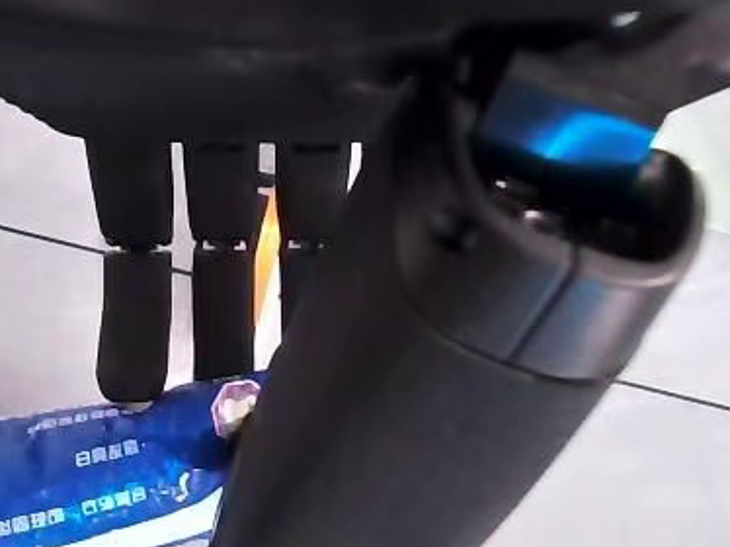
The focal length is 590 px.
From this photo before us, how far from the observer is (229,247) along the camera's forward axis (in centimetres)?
14.0

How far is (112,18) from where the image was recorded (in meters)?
0.045

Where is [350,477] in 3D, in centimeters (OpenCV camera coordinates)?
(-0.2, 2.0, 5.7)

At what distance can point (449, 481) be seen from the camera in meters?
0.056

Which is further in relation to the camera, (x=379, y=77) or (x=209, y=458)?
(x=209, y=458)

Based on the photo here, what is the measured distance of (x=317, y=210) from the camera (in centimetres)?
14.1

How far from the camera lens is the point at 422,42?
50 millimetres

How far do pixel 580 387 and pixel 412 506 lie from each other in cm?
2.0

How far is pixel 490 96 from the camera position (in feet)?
0.161

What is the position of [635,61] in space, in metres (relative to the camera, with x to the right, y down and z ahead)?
(0.021, -0.016, 0.050)

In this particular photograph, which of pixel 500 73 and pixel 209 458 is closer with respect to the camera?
pixel 500 73

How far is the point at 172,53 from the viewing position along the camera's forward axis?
50 millimetres

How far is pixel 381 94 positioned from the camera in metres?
0.057

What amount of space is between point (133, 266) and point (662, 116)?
0.344ft

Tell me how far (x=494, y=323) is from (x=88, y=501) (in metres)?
0.061

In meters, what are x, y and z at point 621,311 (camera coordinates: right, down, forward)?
(0.020, 0.003, 0.049)

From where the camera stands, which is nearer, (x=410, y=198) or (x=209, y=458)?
(x=410, y=198)

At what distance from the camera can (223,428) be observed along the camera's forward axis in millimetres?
83

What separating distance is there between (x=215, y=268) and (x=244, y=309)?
0.040ft

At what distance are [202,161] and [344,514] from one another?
9.9cm

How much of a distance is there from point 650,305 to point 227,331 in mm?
106
